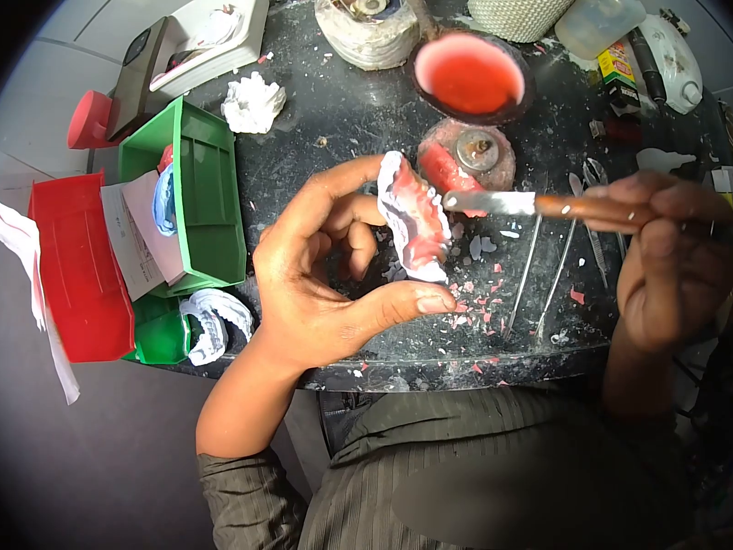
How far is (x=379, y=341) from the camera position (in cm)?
26.1

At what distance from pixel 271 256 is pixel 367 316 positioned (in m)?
0.06

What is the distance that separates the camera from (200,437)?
24.9 centimetres

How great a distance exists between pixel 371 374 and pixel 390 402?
8.0 centimetres

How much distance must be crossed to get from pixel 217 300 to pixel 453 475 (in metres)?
0.28

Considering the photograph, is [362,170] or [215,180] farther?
[215,180]

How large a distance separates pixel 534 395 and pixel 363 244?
0.27 m

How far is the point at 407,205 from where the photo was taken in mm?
153

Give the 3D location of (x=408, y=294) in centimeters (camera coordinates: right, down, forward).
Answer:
(1.9, 0.9, 12.8)

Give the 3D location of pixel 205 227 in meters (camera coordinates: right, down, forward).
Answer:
(-0.142, -0.043, 0.217)

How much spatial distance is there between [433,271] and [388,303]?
0.03m

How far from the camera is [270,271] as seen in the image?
0.457ft

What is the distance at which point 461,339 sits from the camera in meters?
0.25

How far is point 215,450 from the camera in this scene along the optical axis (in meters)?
0.24

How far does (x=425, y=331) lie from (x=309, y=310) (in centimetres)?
13.8

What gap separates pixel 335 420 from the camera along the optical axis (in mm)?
400

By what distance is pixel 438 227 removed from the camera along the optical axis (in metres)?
0.16

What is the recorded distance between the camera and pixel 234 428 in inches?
8.72

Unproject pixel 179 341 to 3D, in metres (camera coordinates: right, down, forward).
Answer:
(-0.222, 0.074, 0.272)
